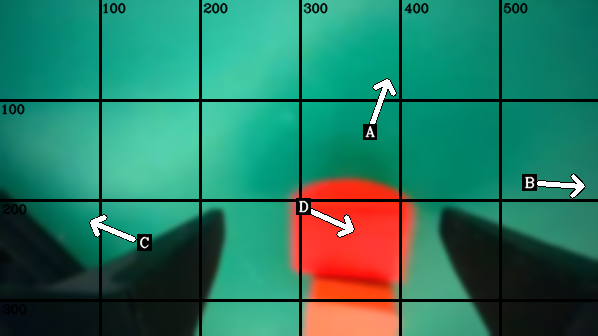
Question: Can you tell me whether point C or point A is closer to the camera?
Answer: point A

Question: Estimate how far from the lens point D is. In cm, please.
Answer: 9.4

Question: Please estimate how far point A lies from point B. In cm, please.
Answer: 7.8

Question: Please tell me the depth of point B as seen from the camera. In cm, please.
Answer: 10.4

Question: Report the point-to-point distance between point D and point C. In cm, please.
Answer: 11.2

